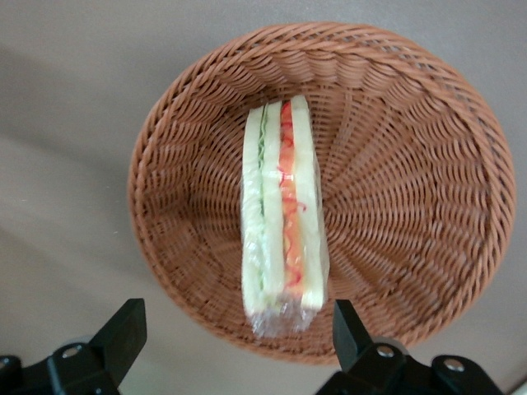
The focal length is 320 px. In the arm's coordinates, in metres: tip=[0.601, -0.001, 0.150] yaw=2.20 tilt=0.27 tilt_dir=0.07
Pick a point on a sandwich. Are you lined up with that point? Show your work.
Sandwich: at (282, 219)
Spot straight below the gripper: (252, 270)
Gap right in the image ≈ 0.017 m
Gap up in the image ≈ 0.026 m
Image right, in the arm's axes = (cos(yaw), sin(yaw)) = (cos(2.20), sin(2.20)) = (-0.589, 0.808)
Image up, in the arm's axes = (-sin(yaw), cos(yaw)) = (-0.808, -0.589)
Move = gap right · image right + gap up · image up = 0.017 · (-0.589, 0.808) + 0.026 · (-0.808, -0.589) = (-0.031, -0.002) m
Target = tip + move = (0.601, -0.001) + (-0.031, -0.002) = (0.570, -0.003) m
Distance to move = √((-0.031)² + (-0.002)²) = 0.031 m
Lined up (within 0.02 m)? 0.031 ≥ 0.02, so no
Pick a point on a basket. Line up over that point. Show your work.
Basket: at (395, 173)
Spot straight below the gripper: (252, 270)
Gap right in the image ≈ 0.103 m
Gap up in the image ≈ 0.030 m
Image right, in the arm's axes = (cos(yaw), sin(yaw)) = (cos(2.20), sin(2.20)) = (-0.589, 0.808)
Image up, in the arm's axes = (-sin(yaw), cos(yaw)) = (-0.808, -0.589)
Move = gap right · image right + gap up · image up = 0.103 · (-0.589, 0.808) + 0.030 · (-0.808, -0.589) = (-0.085, 0.066) m
Target = tip + move = (0.601, -0.001) + (-0.085, 0.066) = (0.516, 0.065) m
Distance to move = √((-0.085)² + 0.066²) = 0.108 m
Lined up before moving (within 0.02 m)? 0.108 ≥ 0.02, so no
